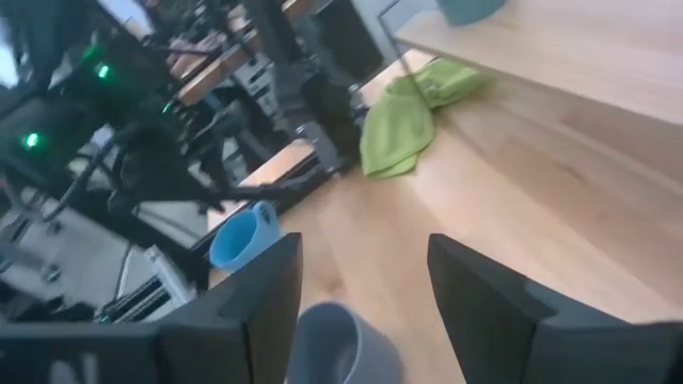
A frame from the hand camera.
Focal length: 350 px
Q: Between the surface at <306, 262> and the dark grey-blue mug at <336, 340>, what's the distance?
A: 6.4 in.
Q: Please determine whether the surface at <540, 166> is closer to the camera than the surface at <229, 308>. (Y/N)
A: N.
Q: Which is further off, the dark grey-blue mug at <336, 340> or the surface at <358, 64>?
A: The surface at <358, 64>.
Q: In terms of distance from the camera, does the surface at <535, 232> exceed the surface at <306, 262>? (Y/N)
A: N.
